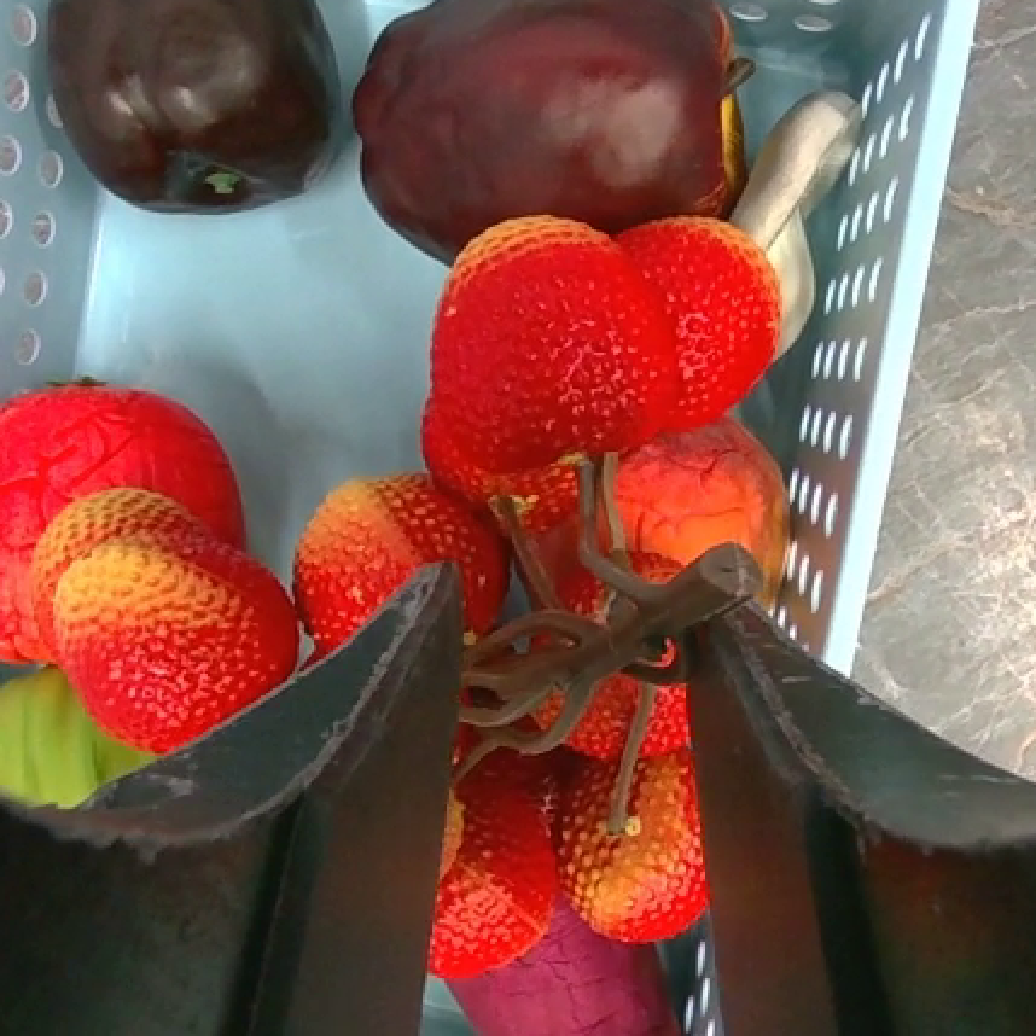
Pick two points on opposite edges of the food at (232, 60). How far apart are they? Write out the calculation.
Actual span ~ 6.0 cm
Edges: (56, 105), (330, 36)
Apparent span = sqrt((330 - 56)**2 + (105 - 36)**2) = 283 px
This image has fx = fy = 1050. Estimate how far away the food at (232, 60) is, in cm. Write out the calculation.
Depth = focal length * actual span / apparent span = 1050 * 6.0 / 283 = 22.3 cm
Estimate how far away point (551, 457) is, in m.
0.149
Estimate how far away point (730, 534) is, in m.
0.198
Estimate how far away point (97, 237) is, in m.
0.275
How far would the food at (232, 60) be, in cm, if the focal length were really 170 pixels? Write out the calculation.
Depth = focal length * actual span / apparent span = 170 * 6.0 / 283 = 3.6 cm
